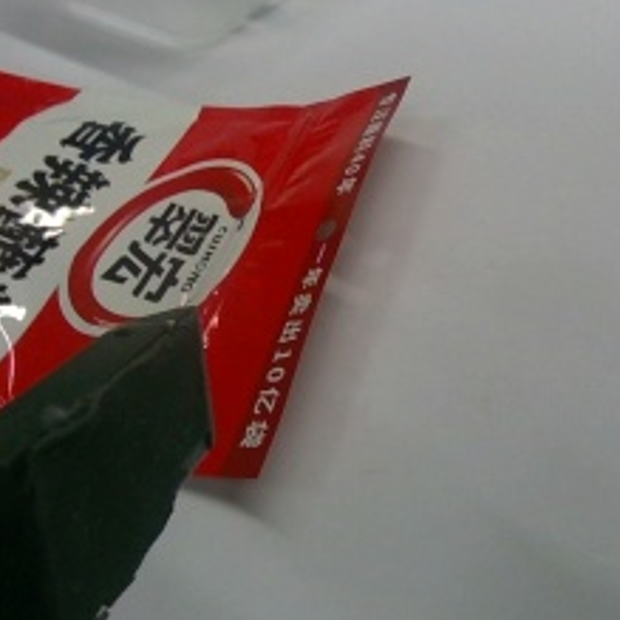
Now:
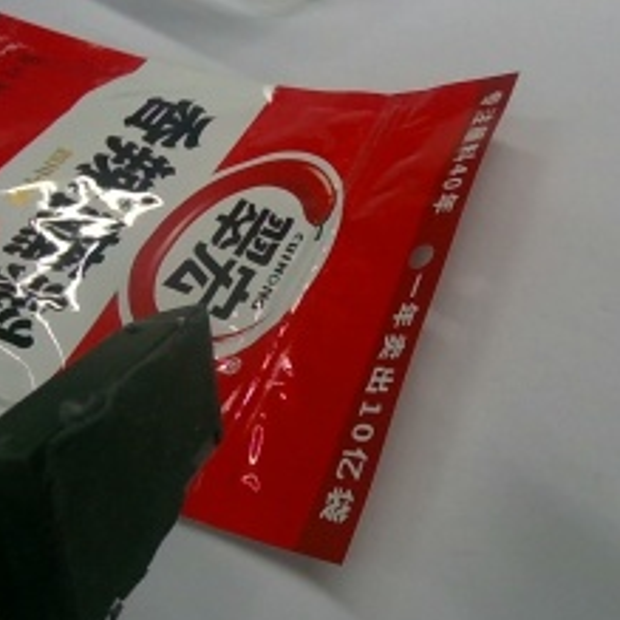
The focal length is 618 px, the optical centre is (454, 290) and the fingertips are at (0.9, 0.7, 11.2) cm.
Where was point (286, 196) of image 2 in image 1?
[212, 197]
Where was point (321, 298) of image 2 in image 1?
[241, 275]
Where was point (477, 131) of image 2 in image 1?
[374, 126]
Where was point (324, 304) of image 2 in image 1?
[244, 279]
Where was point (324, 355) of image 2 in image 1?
[244, 318]
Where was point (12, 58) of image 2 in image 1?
out of view
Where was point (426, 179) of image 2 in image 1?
[330, 169]
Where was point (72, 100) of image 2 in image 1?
[10, 127]
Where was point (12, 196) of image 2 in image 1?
out of view
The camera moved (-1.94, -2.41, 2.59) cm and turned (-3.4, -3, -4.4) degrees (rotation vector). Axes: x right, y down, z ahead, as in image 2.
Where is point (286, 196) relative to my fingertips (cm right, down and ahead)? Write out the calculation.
In image 1: (212, 197)
Lens distortion: small
Corrected for the turn = (212, 197) rotated by (3.4, 3, 4.4) degrees = (255, 144)
Disparity in y = 144 - 196 = -52 px
Pixels from centre = 144 - 290 = -146 px
Depth = (focal length · move down - pixels from centre · move ahead) / disparity = (618 · (-2.41) - (-146) · 2.59) / (-52) = (-1489.38 - (-378.14)) / (-52) = -1111.24 / (-52) = 21.4 cm
Right of the camera = (x - centre x) · depth / focal length = (286 - 454) · 21.4 / 618 = -5.8 cm
Down from the camera = (y - centre y) · depth / focal length = (196 - 290) · 21.4 / 618 = -3.3 cm
From the fingertips = (right, down, depth) - fingertips = (-5.8, -3.3, 21.4) - (0.9, 0.7, 11.2) = (-6.7, -4.0, 10.2) cm
Between the fingers? no
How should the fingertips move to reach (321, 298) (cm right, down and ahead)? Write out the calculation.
In image 1: (241, 275)
Lens distortion: small
Corrected for the turn = (241, 275) rotated by (3.4, 3, 4.4) degrees = (279, 224)
Disparity in y = 224 - 298 = -74 px
Pixels from centre = 224 - 290 = -66 px
Depth = (focal length · move down - pixels from centre · move ahead) / disparity = (618 · (-2.41) - (-66) · 2.59) / (-74) = (-1489.38 - (-170.94)) / (-74) = -1318.44 / (-74) = 17.8 cm
Right of the camera = (x - centre x) · depth / focal length = (321 - 454) · 17.8 / 618 = -3.8 cm
Down from the camera = (y - centre y) · depth / focal length = (298 - 290) · 17.8 / 618 = 0.2 cm
From the fingertips = (right, down, depth) - fingertips = (-3.8, 0.2, 17.8) - (0.9, 0.7, 11.2) = (-4.7, -0.5, 6.6) cm
Between the fingers? no
